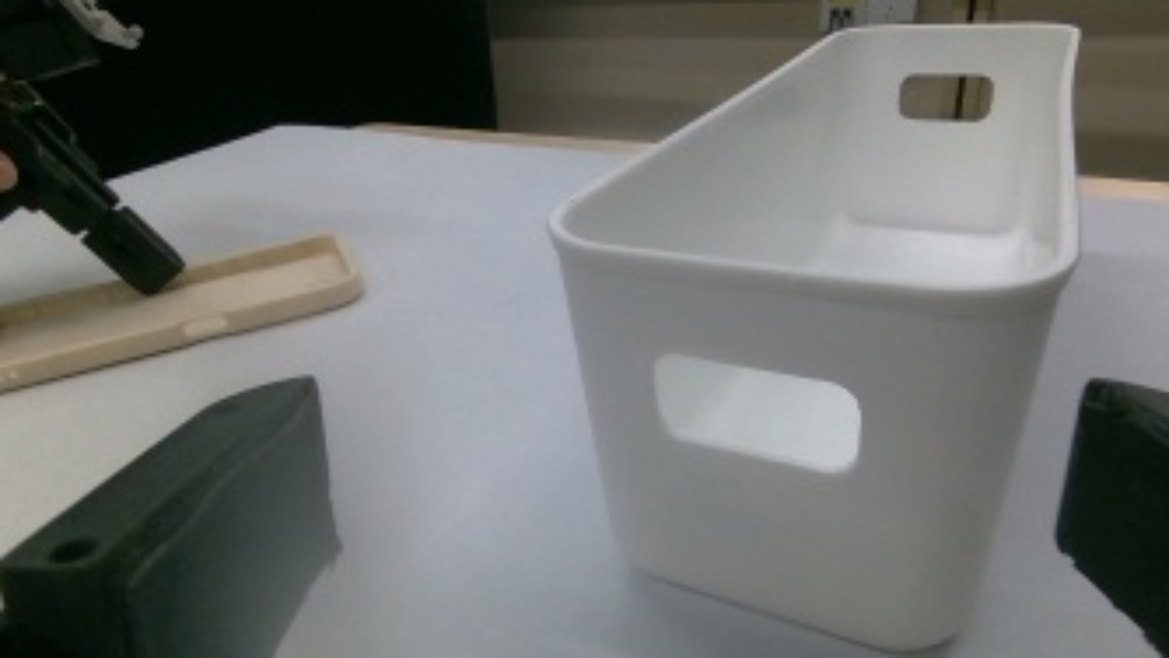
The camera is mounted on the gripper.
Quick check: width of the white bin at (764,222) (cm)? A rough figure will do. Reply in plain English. I'd estimate 9 centimetres.
